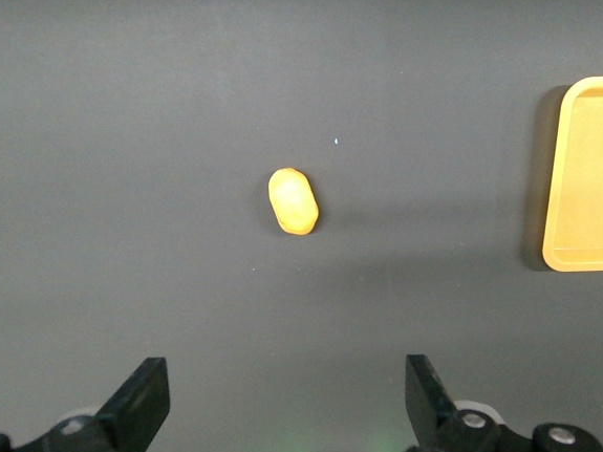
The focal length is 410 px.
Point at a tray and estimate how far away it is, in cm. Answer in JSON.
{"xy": [599, 172], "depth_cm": 56.7}
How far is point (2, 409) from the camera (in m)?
0.668
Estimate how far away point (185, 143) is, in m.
0.556
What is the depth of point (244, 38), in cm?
52.1
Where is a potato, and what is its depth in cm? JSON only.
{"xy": [293, 201], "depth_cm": 52.7}
